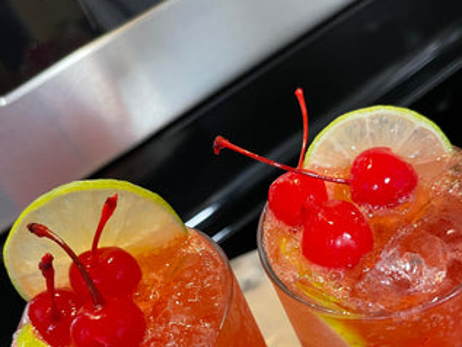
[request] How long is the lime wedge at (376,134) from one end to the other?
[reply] close to 5.0 cm
